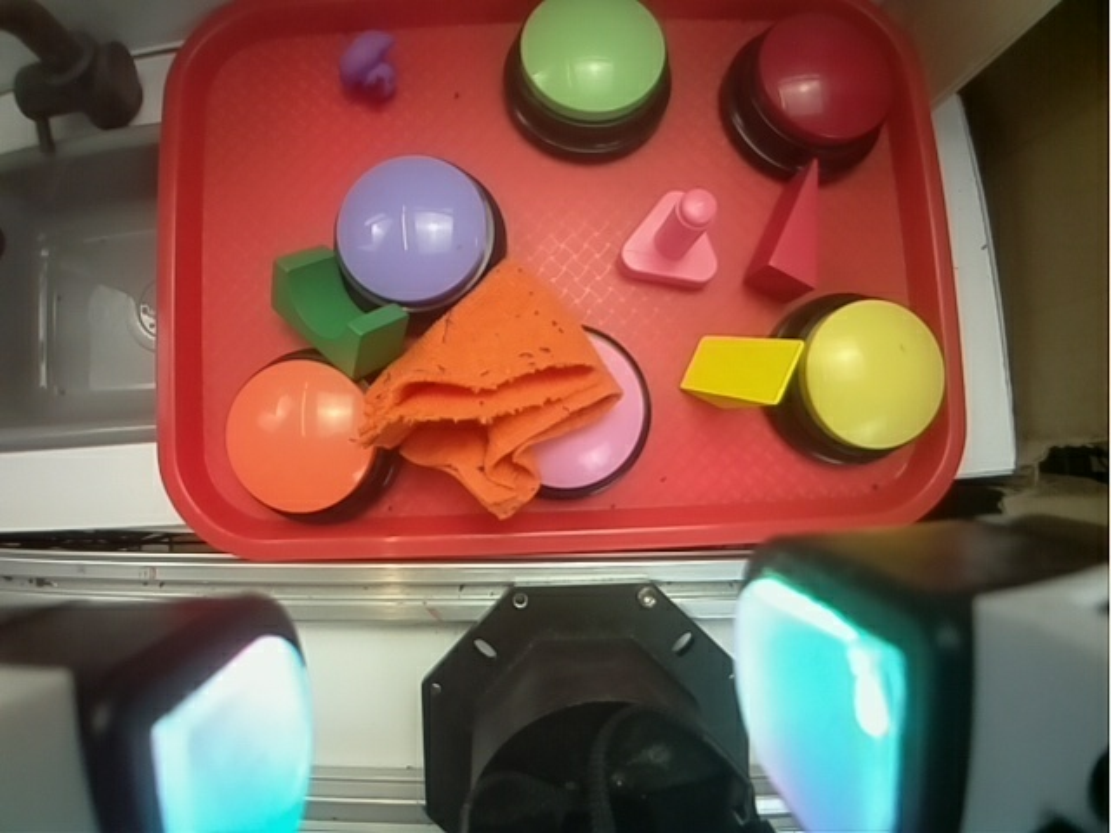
Q: Find the true width of the purple button @ (415, 223). Measure in centimetres.
A: 7.5cm wide.
Q: Of the purple button @ (415, 223) and the red tray @ (209, 226), which sits deeper in the scene?
A: It would be the red tray.
Q: Where along the depth axis is the green button @ (592, 61), counting from the camera? Measure in centimetres.
A: Its depth is about 27.3cm.
